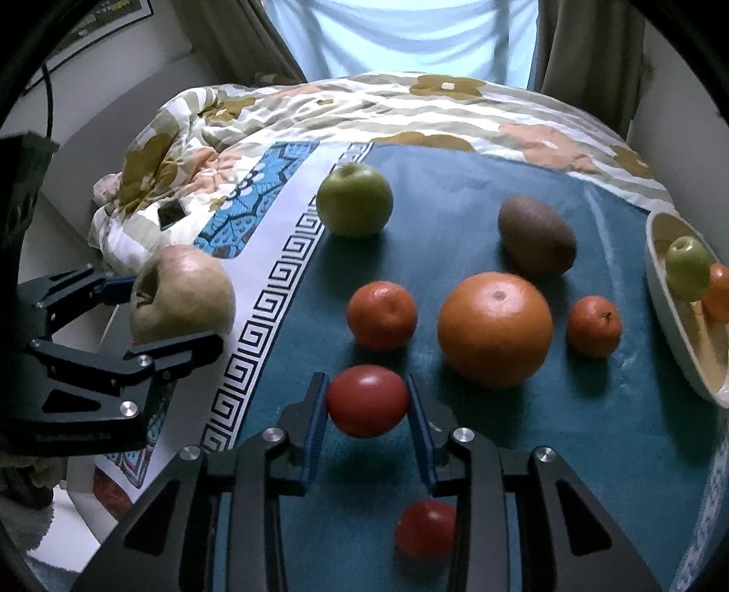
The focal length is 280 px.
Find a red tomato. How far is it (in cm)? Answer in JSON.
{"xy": [367, 401], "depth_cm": 10.0}
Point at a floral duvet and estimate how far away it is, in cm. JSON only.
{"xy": [318, 114], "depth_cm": 71.0}
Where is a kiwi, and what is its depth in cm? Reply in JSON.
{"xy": [537, 236], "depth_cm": 14.1}
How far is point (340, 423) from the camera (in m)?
0.10
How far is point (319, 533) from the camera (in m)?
0.11
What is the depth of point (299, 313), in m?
0.17
